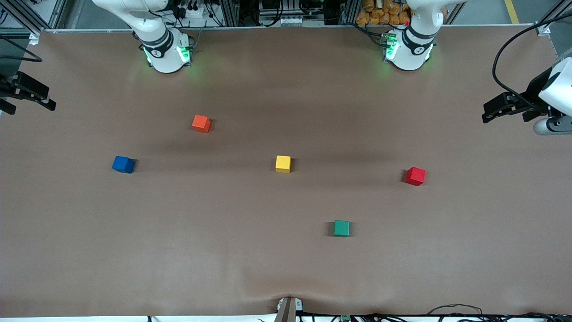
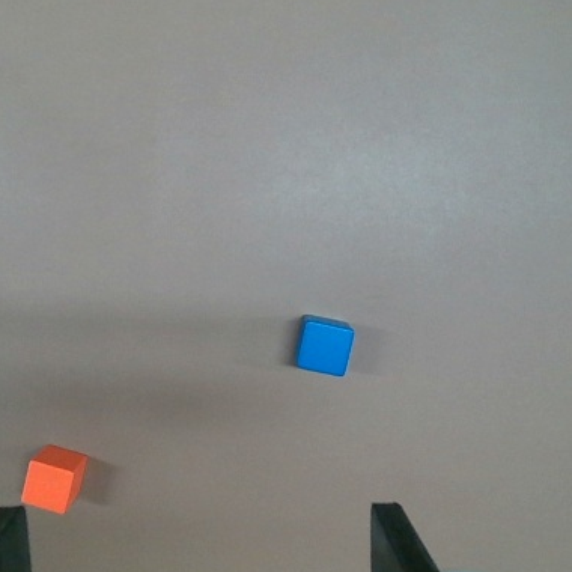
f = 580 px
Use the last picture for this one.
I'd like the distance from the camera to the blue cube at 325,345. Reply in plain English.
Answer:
585mm.
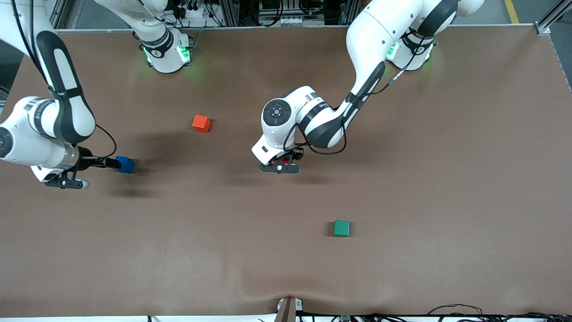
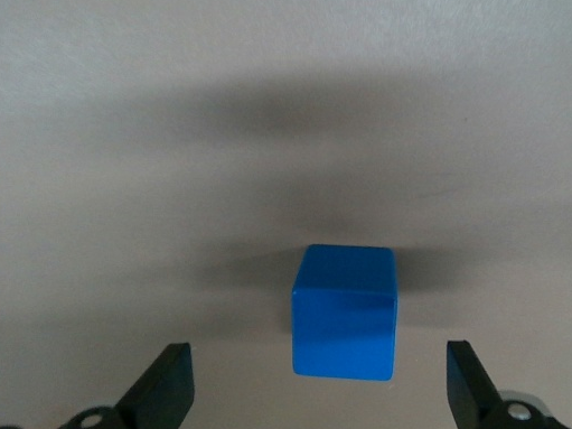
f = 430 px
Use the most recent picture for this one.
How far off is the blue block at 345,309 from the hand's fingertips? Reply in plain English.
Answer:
44mm.
